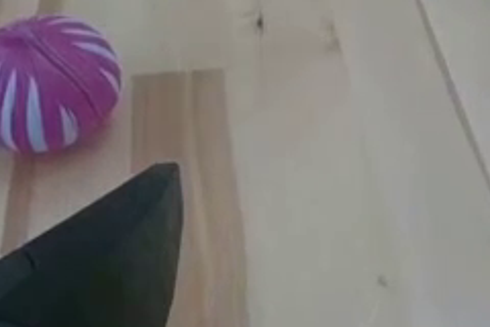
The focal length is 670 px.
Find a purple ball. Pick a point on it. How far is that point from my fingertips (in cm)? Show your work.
Where the fingertips would meet: pixel (352, 186), depth ≈ 10.9 cm
Purple ball: pixel (43, 76), depth ≈ 22.6 cm
Forward = object depth − fingertip depth = 22.6 − 10.9 = 11.7 cm
Right of the fingertips ≈ -9.4 cm
Down from the fingertips ≈ -1.7 cm
Straight-line distance = √(forward² + right² + down²) = √(11.7² + (-9.4)² + (-1.7)²) = 15.1 cm
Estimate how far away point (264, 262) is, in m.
0.227
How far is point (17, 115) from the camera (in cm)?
22.6
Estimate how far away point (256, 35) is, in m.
0.296
